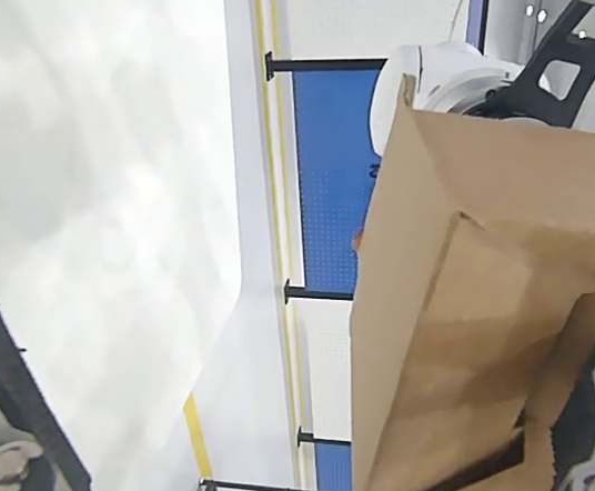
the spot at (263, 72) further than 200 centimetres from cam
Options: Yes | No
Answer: Yes
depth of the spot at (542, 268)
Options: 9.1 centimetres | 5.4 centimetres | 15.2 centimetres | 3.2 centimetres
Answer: 9.1 centimetres
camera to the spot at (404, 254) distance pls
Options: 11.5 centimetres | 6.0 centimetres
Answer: 11.5 centimetres
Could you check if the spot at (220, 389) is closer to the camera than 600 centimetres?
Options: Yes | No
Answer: Yes
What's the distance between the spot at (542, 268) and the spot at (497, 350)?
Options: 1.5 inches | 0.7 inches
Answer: 0.7 inches
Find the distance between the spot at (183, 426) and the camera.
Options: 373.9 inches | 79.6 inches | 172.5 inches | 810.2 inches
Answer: 79.6 inches
